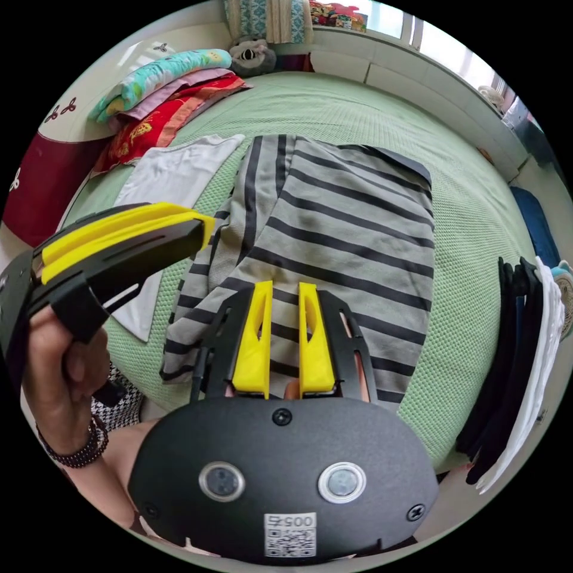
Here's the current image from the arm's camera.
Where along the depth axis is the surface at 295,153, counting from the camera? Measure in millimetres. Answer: About 175 mm.
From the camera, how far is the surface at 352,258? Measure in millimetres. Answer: About 161 mm.
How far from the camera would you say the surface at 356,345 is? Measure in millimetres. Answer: About 75 mm.
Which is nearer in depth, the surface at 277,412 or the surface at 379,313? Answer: The surface at 277,412.
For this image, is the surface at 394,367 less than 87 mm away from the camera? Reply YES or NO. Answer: NO.
